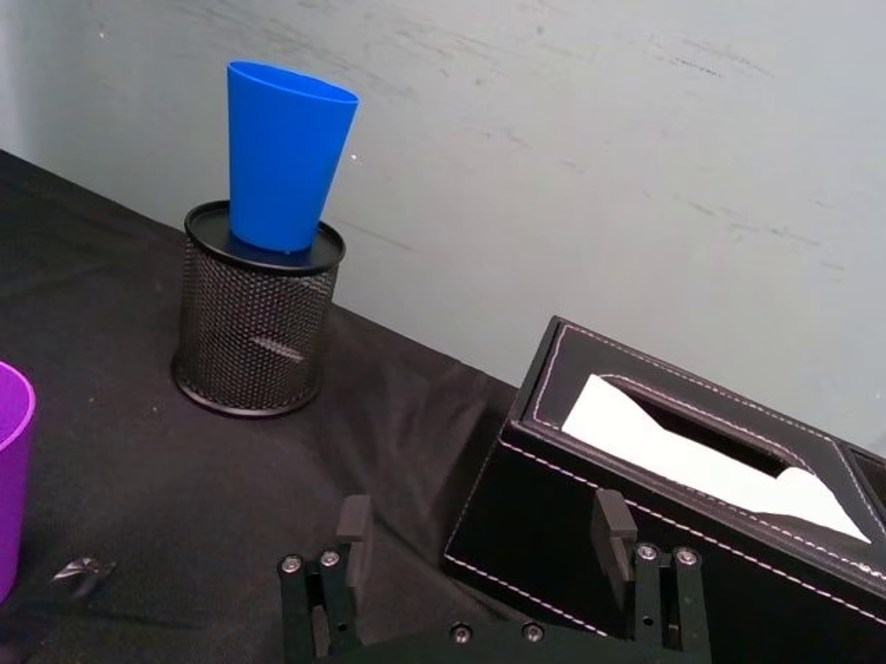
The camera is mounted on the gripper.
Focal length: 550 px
Input: Determine the physical width of the blue cup at <291, 118>. Measure in cm.
Output: around 5.0 cm
Input: Give me a length estimate for the blue cup at <291, 118>. Measure in cm.
Output: around 9.4 cm
Input: I'd like the distance from the camera to the blue cup at <291, 118>. Measure in cm.
Output: around 24.4 cm
